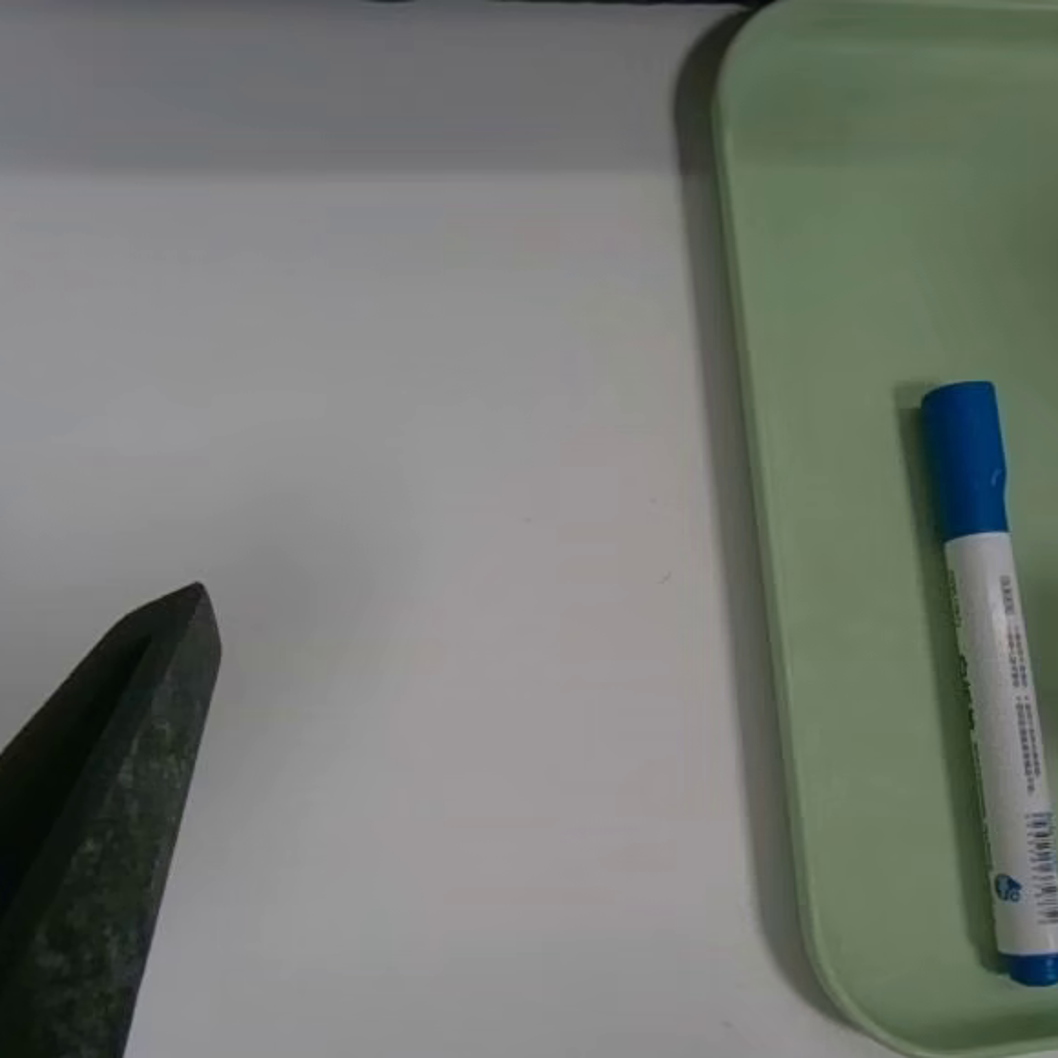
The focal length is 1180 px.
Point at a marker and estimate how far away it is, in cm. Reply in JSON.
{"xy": [962, 407], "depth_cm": 28.6}
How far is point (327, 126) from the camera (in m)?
0.288
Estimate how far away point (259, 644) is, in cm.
26.6
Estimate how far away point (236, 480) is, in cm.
27.1
